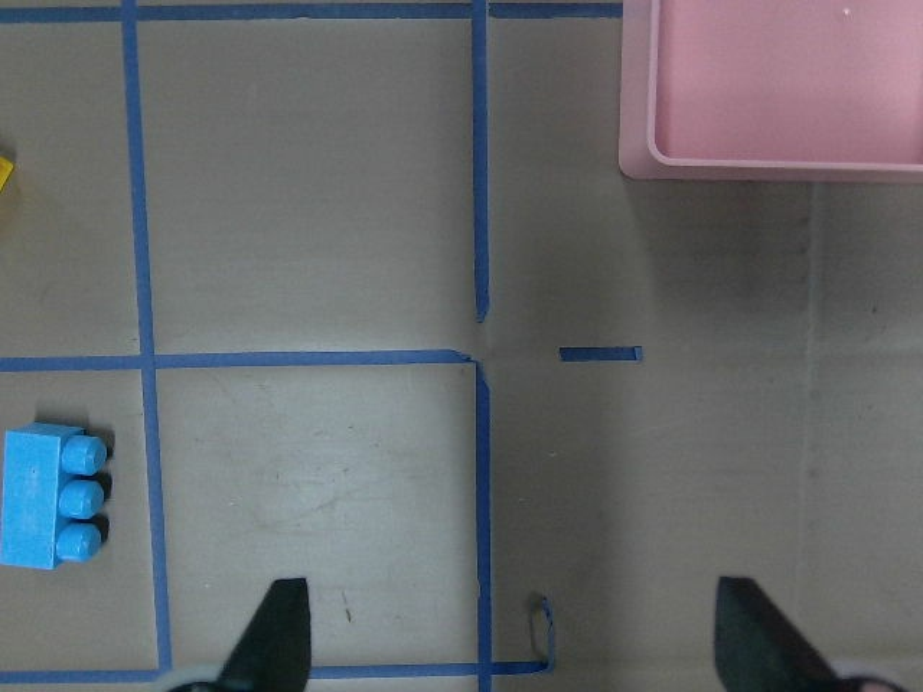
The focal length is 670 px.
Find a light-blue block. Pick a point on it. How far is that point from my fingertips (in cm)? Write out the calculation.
Where the fingertips would meet: at (517, 588), depth ≈ 16.0 cm
Light-blue block: at (46, 457), depth ≈ 45.5 cm
Ahead = object depth - fingertip depth = 45.5 - 16.0 = 29.5 cm
Right of the fingertips ≈ -29.8 cm
Down from the fingertips ≈ 1.7 cm
Distance = sqrt(ahead^2 + right^2 + down^2) = sqrt(29.5^2 + (-29.8)^2 + 1.7^2) = 42.0 cm
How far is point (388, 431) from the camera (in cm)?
48.9
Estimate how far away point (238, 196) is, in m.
0.47
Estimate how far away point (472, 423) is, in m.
0.49
